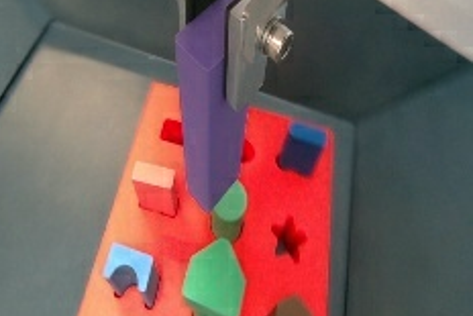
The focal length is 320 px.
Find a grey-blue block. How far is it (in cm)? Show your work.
Position in the image: (125, 268)
Edges: (106, 266), (157, 283)
Apparent span = √((157 − 106)² + (283 − 266)²) = 54 px
Real span ≈ 4.6 cm
Distance from the camera = focal length × real span / apparent span = 320 × 4.6 / 54 = 27.3 cm
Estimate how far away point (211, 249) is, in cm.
22.6
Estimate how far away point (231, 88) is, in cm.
14.1
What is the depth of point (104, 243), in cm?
32.6
